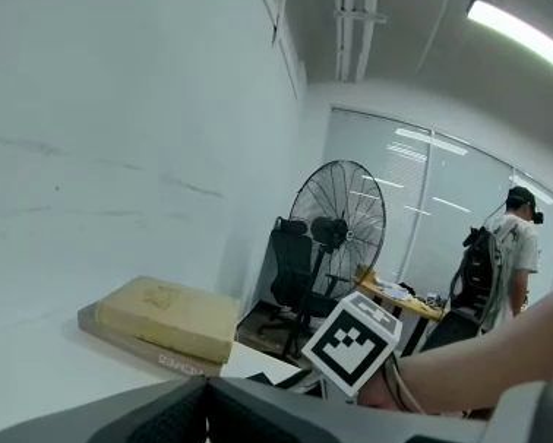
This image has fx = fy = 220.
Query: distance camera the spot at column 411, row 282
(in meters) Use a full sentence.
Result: The spot at column 411, row 282 lies at roughly 2.364 meters from the camera.
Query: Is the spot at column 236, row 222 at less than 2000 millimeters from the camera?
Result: yes
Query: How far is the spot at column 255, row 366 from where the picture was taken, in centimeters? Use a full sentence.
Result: The estimated depth of the spot at column 255, row 366 from the camera is 36.3 centimeters.
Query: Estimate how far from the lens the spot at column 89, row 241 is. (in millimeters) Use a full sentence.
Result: Seen from the camera, the spot at column 89, row 241 lies at a depth of 347 millimeters.
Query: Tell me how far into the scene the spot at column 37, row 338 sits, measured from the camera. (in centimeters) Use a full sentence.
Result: The range from the camera to the spot at column 37, row 338 is 18.6 centimeters.
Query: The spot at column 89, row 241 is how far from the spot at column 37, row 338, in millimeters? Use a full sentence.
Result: The vector from the spot at column 37, row 338 to the spot at column 89, row 241 has a length of 222 millimeters.
